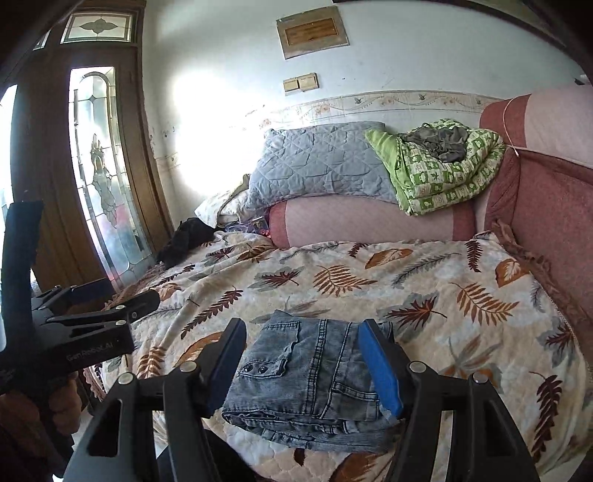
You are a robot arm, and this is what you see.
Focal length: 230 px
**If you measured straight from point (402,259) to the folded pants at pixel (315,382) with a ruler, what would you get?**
45.8 cm

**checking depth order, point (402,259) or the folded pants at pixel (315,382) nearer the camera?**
The folded pants at pixel (315,382)

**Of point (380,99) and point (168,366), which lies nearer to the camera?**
Point (168,366)

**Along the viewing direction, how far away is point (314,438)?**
22.3 cm

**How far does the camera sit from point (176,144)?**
118.5 cm

